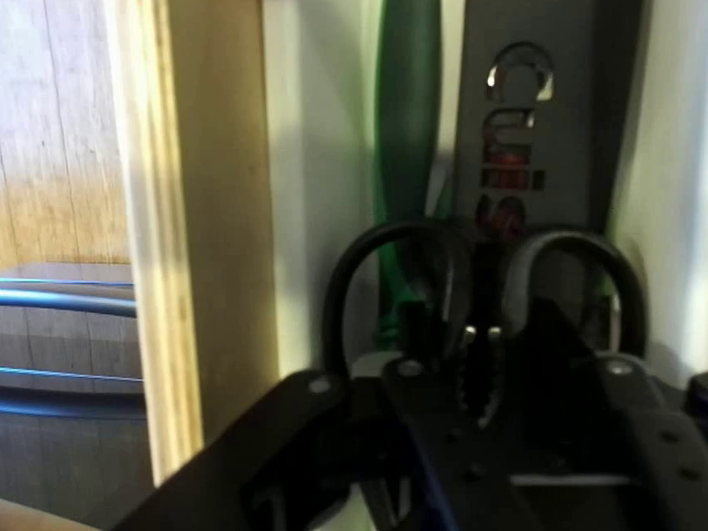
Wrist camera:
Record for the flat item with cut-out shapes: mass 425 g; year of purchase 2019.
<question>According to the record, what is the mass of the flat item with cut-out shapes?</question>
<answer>The recorded mass of the item is 425 g.</answer>
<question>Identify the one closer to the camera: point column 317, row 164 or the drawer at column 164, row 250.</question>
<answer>The drawer at column 164, row 250</answer>
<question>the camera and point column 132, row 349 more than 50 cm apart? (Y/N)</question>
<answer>Y</answer>
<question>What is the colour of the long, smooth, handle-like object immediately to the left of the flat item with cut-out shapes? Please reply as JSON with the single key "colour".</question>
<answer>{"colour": "green"}</answer>
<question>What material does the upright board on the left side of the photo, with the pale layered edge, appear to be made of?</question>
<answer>The board appears to be made of wood.</answer>
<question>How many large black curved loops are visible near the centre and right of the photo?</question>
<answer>Two loops</answer>
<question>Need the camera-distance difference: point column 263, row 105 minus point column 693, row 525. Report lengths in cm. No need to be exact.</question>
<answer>Approx. 7 cm</answer>
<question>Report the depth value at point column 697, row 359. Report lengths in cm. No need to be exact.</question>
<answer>Approx. 14 cm</answer>
